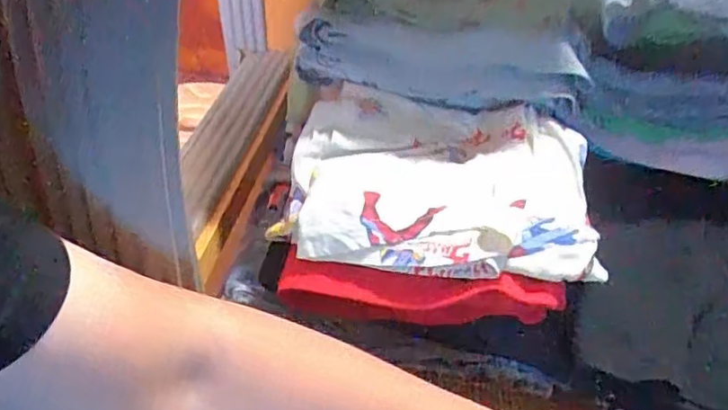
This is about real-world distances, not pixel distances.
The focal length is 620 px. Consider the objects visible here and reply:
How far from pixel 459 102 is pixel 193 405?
1.086ft

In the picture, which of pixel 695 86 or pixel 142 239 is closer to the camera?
pixel 142 239

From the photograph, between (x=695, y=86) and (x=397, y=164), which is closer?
(x=397, y=164)

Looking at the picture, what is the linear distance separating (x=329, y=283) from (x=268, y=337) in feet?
0.310

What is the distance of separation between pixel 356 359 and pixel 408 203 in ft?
0.407

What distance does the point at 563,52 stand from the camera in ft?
1.602

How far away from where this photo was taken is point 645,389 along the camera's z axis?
463 millimetres

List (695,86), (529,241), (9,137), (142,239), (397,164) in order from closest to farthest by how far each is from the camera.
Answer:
(9,137) < (142,239) < (529,241) < (397,164) < (695,86)

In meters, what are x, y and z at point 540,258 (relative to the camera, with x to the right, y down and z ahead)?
(0.114, 0.035, 0.407)

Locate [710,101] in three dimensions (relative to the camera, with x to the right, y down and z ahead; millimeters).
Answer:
(294, -88, 540)

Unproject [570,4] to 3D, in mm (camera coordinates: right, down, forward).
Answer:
(155, -150, 472)

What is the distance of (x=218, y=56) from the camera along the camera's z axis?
75.9 centimetres

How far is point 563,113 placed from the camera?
1.721ft

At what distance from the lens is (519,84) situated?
512 millimetres

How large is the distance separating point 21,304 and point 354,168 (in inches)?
10.35

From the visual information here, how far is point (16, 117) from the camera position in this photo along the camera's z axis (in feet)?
0.938

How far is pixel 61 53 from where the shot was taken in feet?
0.872

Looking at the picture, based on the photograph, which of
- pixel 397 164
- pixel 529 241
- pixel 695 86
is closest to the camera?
pixel 529 241

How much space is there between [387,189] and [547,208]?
0.357 feet

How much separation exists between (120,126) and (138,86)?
2.6 centimetres

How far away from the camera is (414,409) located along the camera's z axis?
34.7cm

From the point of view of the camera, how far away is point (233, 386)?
12.56 inches

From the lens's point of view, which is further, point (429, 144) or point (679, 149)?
point (679, 149)
